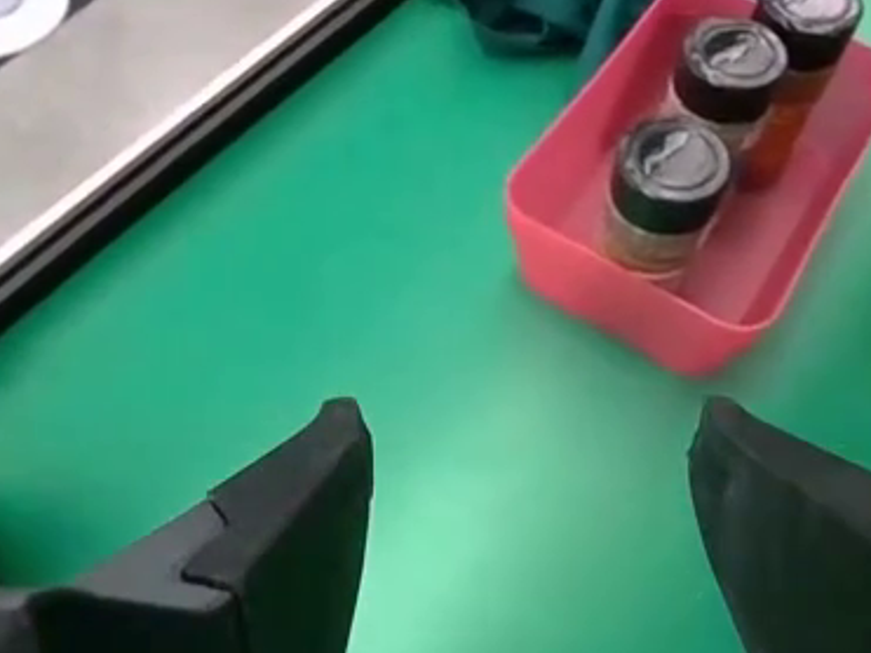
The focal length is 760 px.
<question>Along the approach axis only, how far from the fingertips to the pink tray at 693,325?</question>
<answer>19.6 cm</answer>
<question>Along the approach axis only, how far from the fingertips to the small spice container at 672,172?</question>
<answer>19.1 cm</answer>
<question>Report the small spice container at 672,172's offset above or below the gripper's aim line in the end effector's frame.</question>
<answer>up: 0.5 cm</answer>
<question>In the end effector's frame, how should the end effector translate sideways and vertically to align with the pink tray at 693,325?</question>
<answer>right: 8.6 cm and down: 5.8 cm</answer>
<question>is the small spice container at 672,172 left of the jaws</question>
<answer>no</answer>
